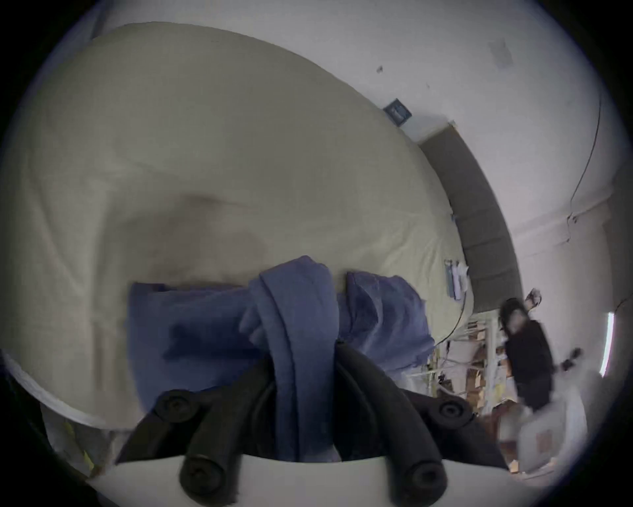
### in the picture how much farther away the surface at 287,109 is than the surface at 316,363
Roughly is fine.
~9in

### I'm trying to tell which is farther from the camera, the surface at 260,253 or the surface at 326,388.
the surface at 260,253

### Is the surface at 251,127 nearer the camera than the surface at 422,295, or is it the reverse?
the surface at 251,127

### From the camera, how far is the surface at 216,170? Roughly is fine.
~7in

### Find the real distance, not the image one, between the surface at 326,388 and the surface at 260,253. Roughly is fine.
~6in

